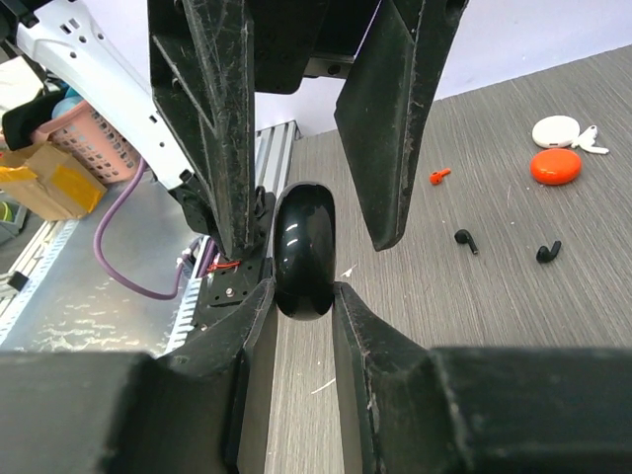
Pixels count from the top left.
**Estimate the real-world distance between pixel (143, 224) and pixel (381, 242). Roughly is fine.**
Approx. 65 centimeters.

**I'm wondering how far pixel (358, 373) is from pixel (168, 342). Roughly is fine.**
Approx. 47 centimeters.

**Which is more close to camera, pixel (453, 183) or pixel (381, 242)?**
Pixel (381, 242).

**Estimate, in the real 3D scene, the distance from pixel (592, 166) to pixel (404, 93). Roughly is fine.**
Approx. 42 centimeters.

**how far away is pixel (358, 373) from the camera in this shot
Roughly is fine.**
Approx. 7 centimeters.

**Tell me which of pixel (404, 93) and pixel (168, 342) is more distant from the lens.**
Pixel (168, 342).

